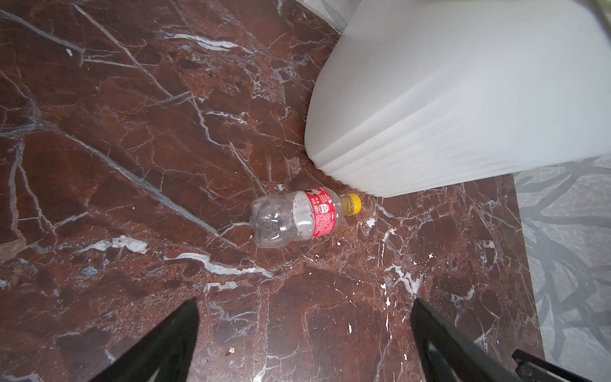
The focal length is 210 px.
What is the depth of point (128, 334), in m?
0.210
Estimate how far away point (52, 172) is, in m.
0.213
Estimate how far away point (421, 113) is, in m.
0.173
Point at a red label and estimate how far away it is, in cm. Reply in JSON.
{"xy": [321, 202], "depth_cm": 26.9}
